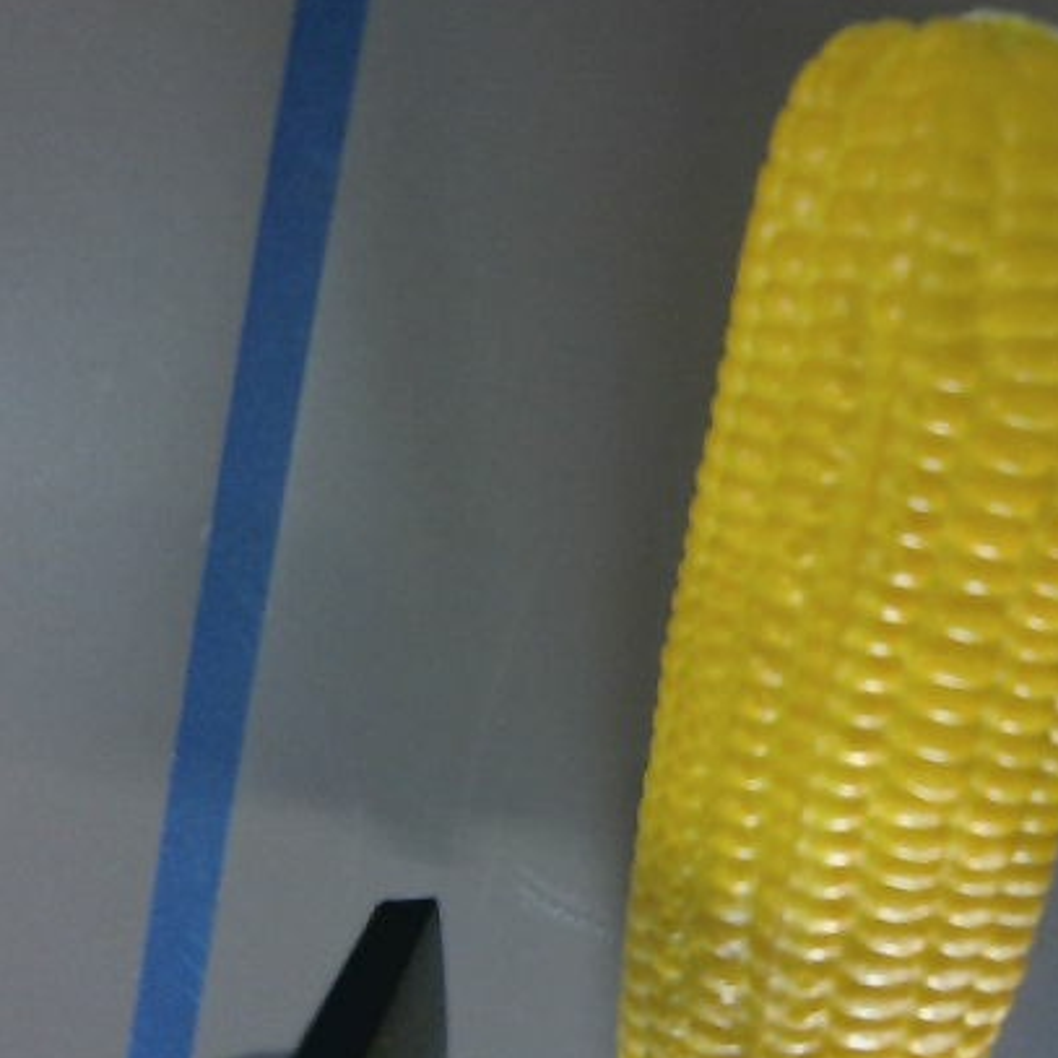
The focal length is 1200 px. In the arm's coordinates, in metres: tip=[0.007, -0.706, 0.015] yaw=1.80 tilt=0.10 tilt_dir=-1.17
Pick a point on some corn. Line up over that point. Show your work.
Corn: at (973, 318)
Going straight down, the gripper lands at: (799, 921)
Gap right in the image ≈ 0.017 m
Gap up in the image ≈ 0.078 m
Image right, in the arm's axes = (cos(yaw), sin(yaw)) = (cos(1.80), sin(1.80)) = (-0.227, 0.974)
Image up, in the arm's axes = (-sin(yaw), cos(yaw)) = (-0.974, -0.227)
Move = gap right · image right + gap up · image up = 0.017 · (-0.227, 0.974) + 0.078 · (-0.974, -0.227) = (-0.080, -0.001) m
Goal = tip + move = (0.007, -0.706) + (-0.080, -0.001) = (-0.073, -0.707) m
Length of the move = √((-0.080)² + (-0.001)²) = 0.080 m
Already lined up (within 0.02 m)? 0.080 ≥ 0.02, so no
